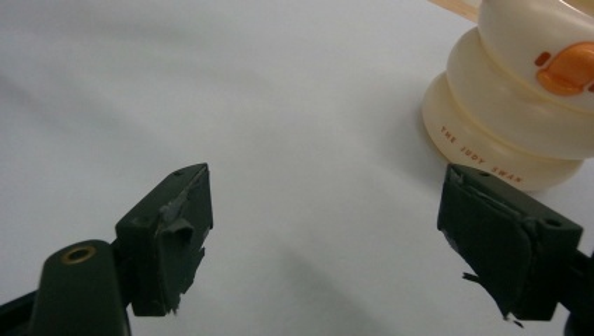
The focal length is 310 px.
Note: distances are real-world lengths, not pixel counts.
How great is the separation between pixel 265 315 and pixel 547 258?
0.107m

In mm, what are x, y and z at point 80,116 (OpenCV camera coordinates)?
(-130, -31, 183)

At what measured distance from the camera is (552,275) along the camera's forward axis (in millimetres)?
65

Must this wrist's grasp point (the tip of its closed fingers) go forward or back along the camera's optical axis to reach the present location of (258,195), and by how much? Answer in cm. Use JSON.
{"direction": "forward", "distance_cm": 5.5}

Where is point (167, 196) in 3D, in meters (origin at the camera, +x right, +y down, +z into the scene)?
(-0.032, 0.007, 0.075)

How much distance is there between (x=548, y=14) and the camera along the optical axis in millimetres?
130

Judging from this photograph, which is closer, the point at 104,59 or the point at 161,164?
the point at 161,164

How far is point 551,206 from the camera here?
19.2 cm

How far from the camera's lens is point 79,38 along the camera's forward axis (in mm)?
223

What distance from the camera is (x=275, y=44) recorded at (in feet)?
0.825

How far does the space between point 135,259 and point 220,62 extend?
0.192 meters

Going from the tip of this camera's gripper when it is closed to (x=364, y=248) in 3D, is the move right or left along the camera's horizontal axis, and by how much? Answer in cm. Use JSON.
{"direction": "right", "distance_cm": 2.7}

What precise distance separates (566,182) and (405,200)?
0.124 m

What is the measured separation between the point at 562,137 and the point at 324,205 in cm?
12.4

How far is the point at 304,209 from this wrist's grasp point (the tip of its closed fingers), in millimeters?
57

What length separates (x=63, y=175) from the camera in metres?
0.159

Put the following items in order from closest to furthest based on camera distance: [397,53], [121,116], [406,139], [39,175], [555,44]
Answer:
1. [555,44]
2. [39,175]
3. [121,116]
4. [406,139]
5. [397,53]

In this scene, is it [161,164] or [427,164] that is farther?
[427,164]

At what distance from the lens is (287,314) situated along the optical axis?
0.135 meters

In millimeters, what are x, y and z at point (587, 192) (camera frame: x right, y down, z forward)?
(196, 17, 204)

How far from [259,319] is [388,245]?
0.247ft

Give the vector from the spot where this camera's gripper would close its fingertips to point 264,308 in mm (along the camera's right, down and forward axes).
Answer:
(-23, 56, 23)

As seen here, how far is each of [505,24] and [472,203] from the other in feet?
0.361

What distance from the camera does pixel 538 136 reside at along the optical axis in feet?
0.507

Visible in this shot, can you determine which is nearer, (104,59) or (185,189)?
(185,189)

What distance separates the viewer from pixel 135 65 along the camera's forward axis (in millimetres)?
215

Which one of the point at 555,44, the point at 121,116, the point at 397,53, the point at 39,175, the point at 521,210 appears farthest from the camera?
the point at 397,53
